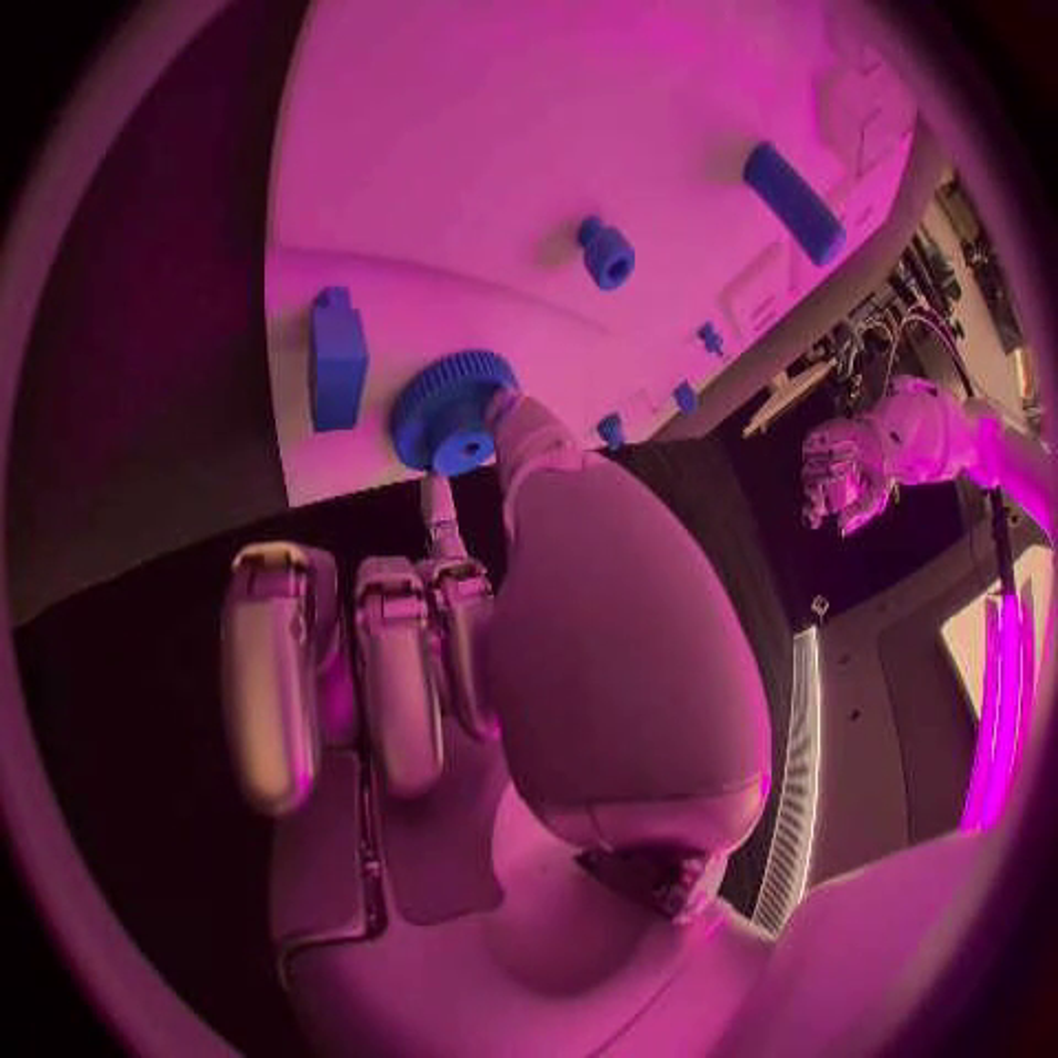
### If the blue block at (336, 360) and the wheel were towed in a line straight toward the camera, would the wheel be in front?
No.

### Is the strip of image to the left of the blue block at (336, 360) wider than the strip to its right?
No.

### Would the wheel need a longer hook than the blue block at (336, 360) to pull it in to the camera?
Yes.

